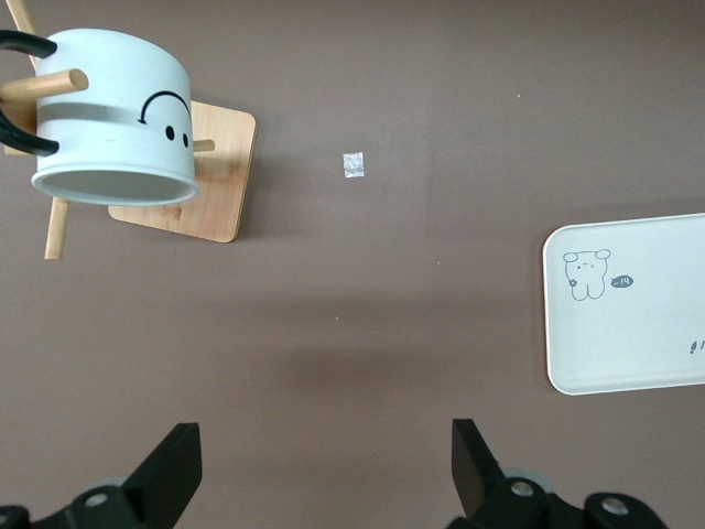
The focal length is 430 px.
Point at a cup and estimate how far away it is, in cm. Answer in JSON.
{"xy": [111, 143], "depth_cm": 23.9}
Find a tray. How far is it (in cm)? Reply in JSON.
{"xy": [622, 281], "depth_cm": 53.9}
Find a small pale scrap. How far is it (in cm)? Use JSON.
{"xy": [354, 164], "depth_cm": 52.7}
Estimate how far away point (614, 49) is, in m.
0.509
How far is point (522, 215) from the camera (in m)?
0.532
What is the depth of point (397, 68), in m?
0.514
